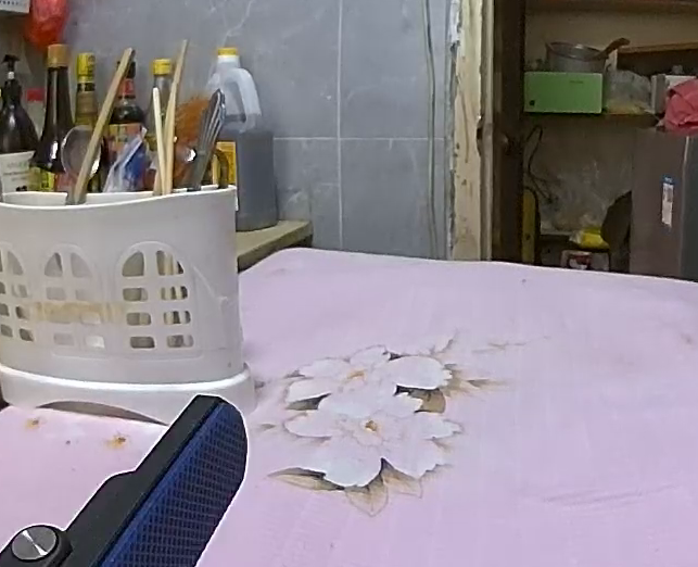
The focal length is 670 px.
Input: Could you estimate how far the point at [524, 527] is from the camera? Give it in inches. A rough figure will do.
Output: Approximately 10 in
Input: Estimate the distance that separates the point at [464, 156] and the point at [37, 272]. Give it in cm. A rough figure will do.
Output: Approximately 66 cm
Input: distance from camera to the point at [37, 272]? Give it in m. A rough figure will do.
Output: Approximately 0.37 m
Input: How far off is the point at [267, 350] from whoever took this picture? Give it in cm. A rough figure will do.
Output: Approximately 49 cm
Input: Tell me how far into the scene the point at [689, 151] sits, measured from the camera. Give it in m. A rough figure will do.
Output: Approximately 1.10 m
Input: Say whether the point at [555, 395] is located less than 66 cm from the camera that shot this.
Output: Yes
